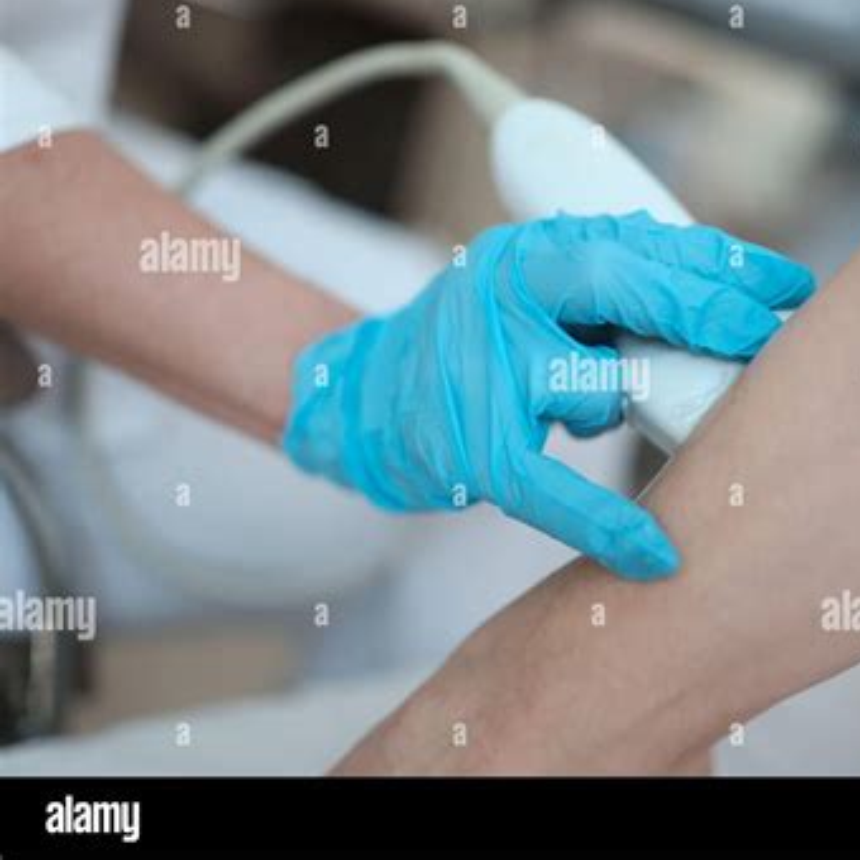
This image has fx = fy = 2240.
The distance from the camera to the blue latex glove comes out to 0.763 m.
